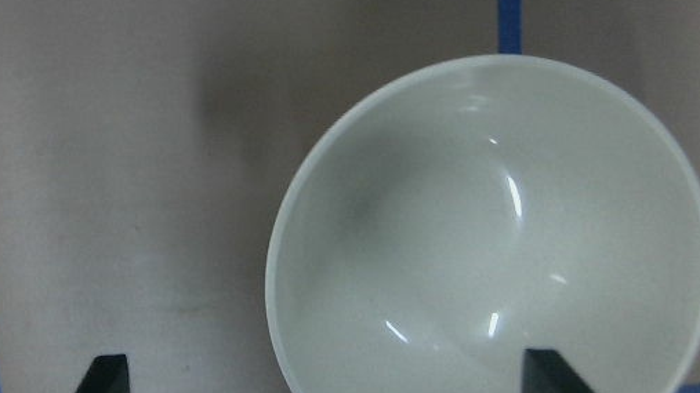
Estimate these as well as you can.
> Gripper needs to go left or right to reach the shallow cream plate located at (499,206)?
Right!
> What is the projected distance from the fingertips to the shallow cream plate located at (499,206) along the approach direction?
It's 11.6 centimetres.
